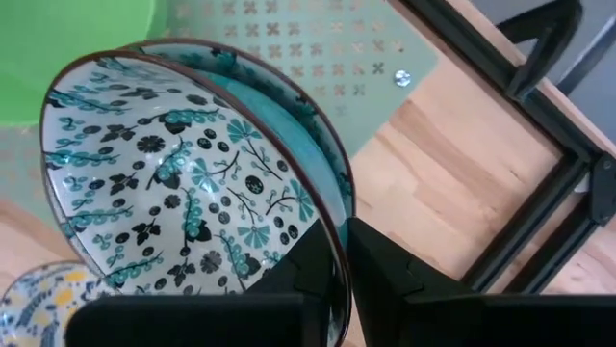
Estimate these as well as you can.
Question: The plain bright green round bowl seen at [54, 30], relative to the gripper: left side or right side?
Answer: left

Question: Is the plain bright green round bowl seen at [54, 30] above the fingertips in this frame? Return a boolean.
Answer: true

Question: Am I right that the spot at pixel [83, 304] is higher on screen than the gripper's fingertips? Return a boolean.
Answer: false

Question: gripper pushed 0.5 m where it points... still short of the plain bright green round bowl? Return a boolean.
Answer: false

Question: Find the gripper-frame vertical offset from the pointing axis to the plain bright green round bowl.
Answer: up by 0.081 m

